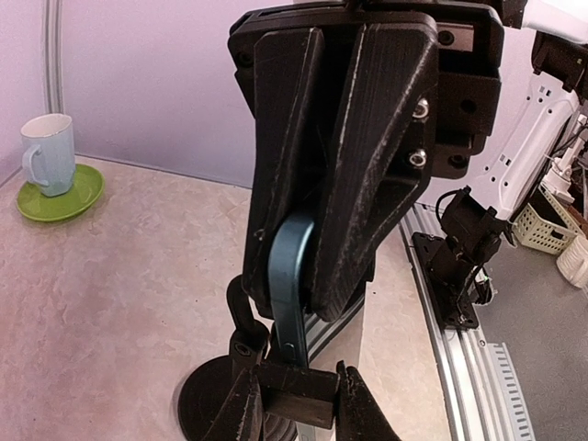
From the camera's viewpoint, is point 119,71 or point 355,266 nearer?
point 355,266

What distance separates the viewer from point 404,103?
70 mm

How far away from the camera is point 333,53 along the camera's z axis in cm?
8.8

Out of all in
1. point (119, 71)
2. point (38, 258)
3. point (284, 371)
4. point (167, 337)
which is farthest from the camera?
point (119, 71)

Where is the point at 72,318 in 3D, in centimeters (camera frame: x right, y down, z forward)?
(-24.1, 10.5, 28.3)

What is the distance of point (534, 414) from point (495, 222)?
26.9 centimetres

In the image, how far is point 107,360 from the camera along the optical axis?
0.862 feet

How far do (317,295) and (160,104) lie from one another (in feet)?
1.908

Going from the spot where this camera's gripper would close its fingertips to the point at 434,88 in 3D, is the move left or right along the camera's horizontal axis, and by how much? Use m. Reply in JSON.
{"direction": "right", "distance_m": 0.038}

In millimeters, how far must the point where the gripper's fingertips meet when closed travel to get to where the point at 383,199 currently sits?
64

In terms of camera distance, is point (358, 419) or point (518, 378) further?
point (518, 378)

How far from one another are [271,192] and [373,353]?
326 millimetres

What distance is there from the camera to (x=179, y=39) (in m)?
0.469

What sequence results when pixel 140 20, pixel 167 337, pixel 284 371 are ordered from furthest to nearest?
pixel 140 20
pixel 167 337
pixel 284 371

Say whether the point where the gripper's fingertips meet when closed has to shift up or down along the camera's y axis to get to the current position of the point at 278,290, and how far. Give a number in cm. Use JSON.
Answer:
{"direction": "up", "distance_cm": 3.4}

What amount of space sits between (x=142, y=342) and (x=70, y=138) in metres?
0.310

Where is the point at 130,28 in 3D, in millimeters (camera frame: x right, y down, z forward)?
(-287, -337, 450)

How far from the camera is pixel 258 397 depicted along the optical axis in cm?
7.4

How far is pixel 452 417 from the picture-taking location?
28.8cm

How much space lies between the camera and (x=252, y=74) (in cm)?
11.0

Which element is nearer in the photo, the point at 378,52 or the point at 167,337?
the point at 378,52

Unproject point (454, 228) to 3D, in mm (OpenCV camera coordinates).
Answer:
(214, 10, 401)

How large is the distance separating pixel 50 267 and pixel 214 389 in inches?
10.03

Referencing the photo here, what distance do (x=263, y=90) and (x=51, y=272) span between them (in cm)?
38.3

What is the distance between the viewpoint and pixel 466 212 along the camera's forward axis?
0.387 m

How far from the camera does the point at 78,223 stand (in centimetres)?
38.9

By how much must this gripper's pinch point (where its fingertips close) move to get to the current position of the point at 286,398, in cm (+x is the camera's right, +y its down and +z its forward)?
(-0.4, -0.4, -1.8)
